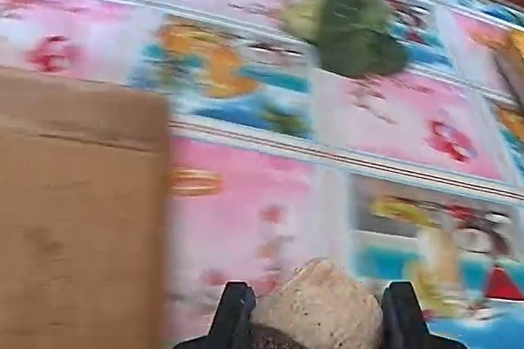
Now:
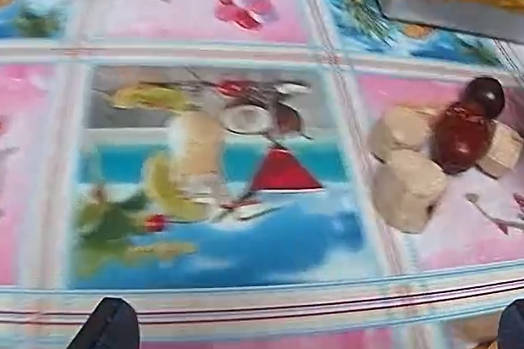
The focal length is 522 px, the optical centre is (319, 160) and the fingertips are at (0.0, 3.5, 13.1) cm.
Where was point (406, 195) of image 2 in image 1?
out of view
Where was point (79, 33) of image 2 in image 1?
[324, 138]
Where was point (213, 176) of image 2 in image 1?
[457, 283]
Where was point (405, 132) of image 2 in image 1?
out of view
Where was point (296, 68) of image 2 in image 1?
[499, 201]
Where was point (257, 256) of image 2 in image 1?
[494, 348]
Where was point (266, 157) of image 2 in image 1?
[490, 273]
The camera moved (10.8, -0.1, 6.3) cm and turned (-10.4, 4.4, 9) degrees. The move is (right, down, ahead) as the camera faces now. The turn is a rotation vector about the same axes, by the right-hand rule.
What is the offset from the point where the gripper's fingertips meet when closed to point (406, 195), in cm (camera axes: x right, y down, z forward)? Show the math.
Match in image 1: out of view, so can't triangulate
Estimated depth ≈ 22.5 cm
Right of the camera = (x - centre x) × depth / focal length = (406 - 319) × 22.5 / 522 = 3.8 cm
Down from the camera = (y - centre y) × depth / focal length = (195 - 160) × 22.5 / 522 = 1.5 cm
From the fingertips = (right, down, depth) - fingertips = (3.8, 1.5, 22.5) - (0.0, 3.5, 13.1) = (3.8, -2.0, 9.4) cm
Between the fingers? no
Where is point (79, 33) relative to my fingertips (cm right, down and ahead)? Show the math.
Match in image 1: (324, 138)
Lens distortion: too large to triangulate
Estimated depth ≈ 26.9 cm
Right of the camera ≈ -13.7 cm
Down from the camera ≈ -7.2 cm
From the fingertips = (right, down, depth) - fingertips = (-13.7, -7.2, 26.9) - (0.0, 3.5, 13.1) = (-13.7, -10.7, 13.8) cm
Between the fingers? no
